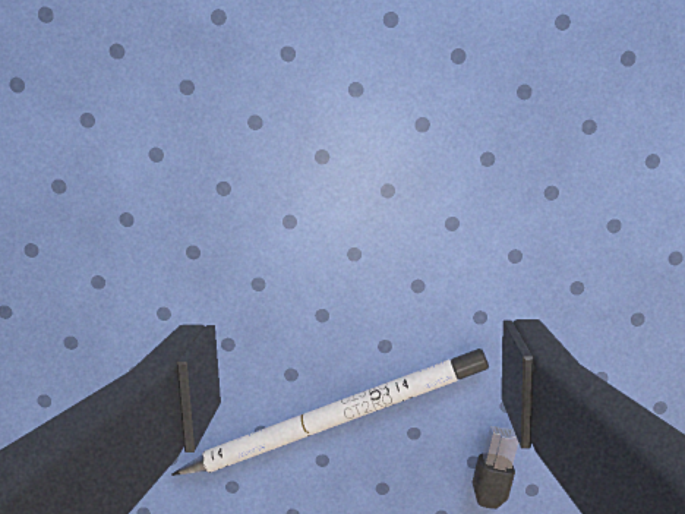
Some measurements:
The distance of the pen at pixel (338,412) from the point at (412,469) is about 0.046 m.
The distance from the camera to the plug at pixel (495,467) is 0.262 m.
The pen at pixel (338,412) has a depth from the camera of 0.264 m.
Looking through the camera, the point at (534,195) is about 0.247 m away.
The camera depth at the point at (54,284) is 0.265 m.
